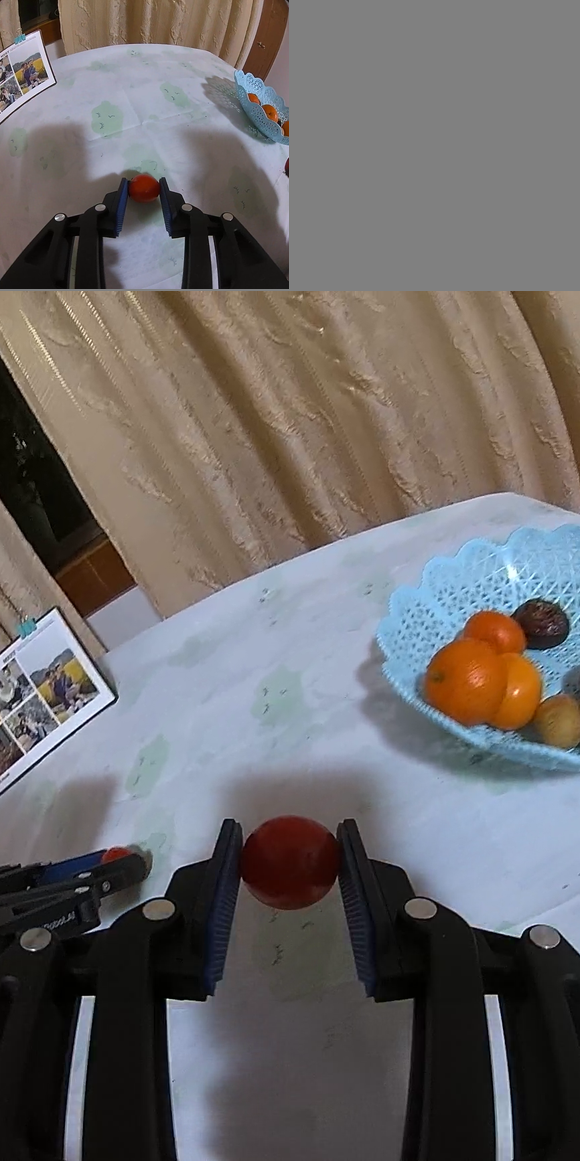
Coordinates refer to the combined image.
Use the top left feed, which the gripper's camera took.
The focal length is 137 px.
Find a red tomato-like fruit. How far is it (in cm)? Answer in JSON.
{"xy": [144, 188], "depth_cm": 11.0}
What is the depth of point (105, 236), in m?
0.065
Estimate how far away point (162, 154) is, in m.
0.154
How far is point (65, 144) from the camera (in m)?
0.152
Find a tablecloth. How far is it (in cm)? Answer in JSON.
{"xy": [145, 89], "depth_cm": 22.2}
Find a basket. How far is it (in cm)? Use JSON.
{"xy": [254, 89], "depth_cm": 24.2}
